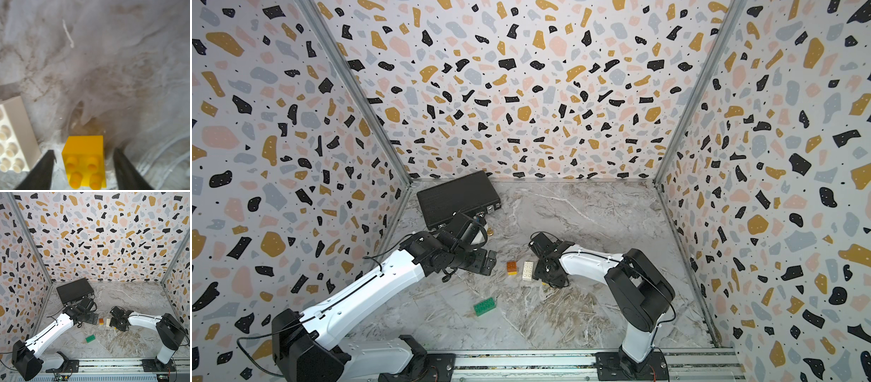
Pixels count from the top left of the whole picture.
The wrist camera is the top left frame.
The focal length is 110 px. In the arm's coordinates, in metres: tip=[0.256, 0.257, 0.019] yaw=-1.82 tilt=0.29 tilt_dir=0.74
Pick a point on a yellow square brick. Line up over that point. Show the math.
Yellow square brick: at (84, 166)
Spot straight below the gripper: (85, 155)
Error right in the image ≈ 0.002 m
Error up in the image ≈ 0.001 m
Image right, in the arm's axes = (cos(yaw), sin(yaw)) = (cos(-1.82), sin(-1.82)) = (-0.247, -0.969)
Image up, in the arm's axes = (-sin(yaw), cos(yaw)) = (0.969, -0.247)
Move = error right × image right + error up × image up = 0.002 × (-0.247, -0.969) + 0.001 × (0.969, -0.247) = (0.000, -0.002) m
Target = tip + move = (0.256, 0.257) + (0.000, -0.002) = (0.256, 0.255) m
Distance to move = √(0.000² + (-0.002)²) = 0.002 m
Lined up already (within 0.02 m)? 0.002 < 0.02, so yes
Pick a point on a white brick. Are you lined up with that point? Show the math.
White brick: at (8, 140)
Spot straight below the gripper: (85, 155)
Error right in the image ≈ -0.065 m
Error up in the image ≈ 0.013 m
Image right, in the arm's axes = (cos(yaw), sin(yaw)) = (cos(-1.82), sin(-1.82)) = (-0.247, -0.969)
Image up, in the arm's axes = (-sin(yaw), cos(yaw)) = (0.969, -0.247)
Move = error right × image right + error up × image up = -0.065 × (-0.247, -0.969) + 0.013 × (0.969, -0.247) = (0.029, 0.060) m
Target = tip + move = (0.256, 0.257) + (0.029, 0.060) = (0.285, 0.317) m
Distance to move = √(0.029² + 0.060²) = 0.067 m
Lined up (within 0.02 m)? 0.067 ≥ 0.02, so no
